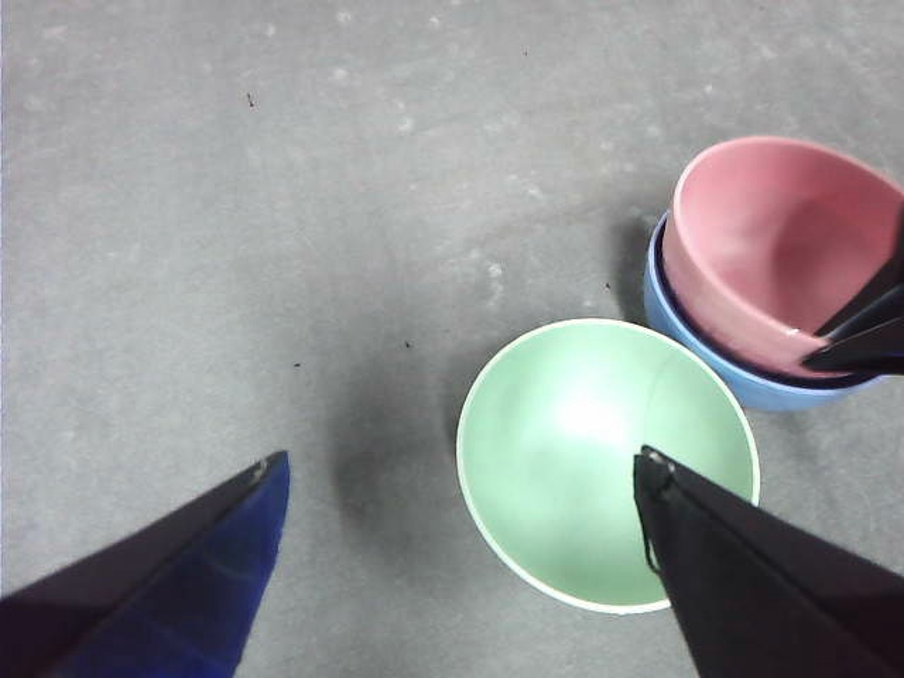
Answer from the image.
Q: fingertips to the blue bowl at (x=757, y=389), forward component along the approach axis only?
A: For the fingertips to be even with the blue bowl at (x=757, y=389), the arm must advance 19.1 cm.
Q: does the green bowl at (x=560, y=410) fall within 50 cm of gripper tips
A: yes
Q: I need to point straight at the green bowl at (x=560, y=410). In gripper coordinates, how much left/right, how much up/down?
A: The sideways and vertical offset from the gripper's axis to the green bowl at (x=560, y=410) is 5.9 cm to the right and 10.3 cm down.
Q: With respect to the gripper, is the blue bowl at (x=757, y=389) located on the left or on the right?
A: To grasp the blue bowl at (x=757, y=389), the jaws have to slide right.
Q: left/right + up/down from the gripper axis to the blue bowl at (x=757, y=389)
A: The sideways and vertical offset from the gripper's axis to the blue bowl at (x=757, y=389) is 15.4 cm to the right and 7.0 cm down.
